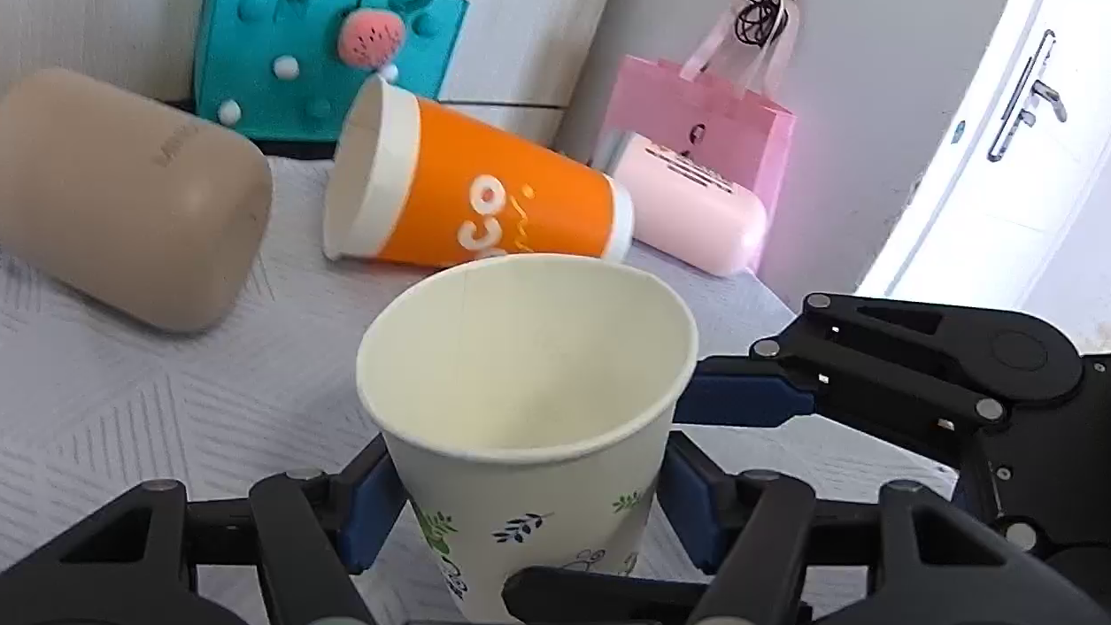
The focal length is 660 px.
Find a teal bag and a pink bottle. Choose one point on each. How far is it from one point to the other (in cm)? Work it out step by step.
Teal bag: at (299, 24), depth ≈ 61.2 cm
Pink bottle: at (703, 219), depth ≈ 38.6 cm
Offset across the image ≈ 41.0 cm
Depth offset = 61.2 − 38.6 = 22.6 cm
Straight-line distance = √(offset across the image² + depth offset²) = √(41.0² + 22.6²) = 46.8 cm
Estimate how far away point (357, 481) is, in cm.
11.0
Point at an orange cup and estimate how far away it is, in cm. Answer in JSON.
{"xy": [428, 183], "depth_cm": 25.5}
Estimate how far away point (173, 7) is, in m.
0.679
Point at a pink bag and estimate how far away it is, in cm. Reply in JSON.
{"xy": [732, 127], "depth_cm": 85.7}
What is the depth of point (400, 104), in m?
0.254
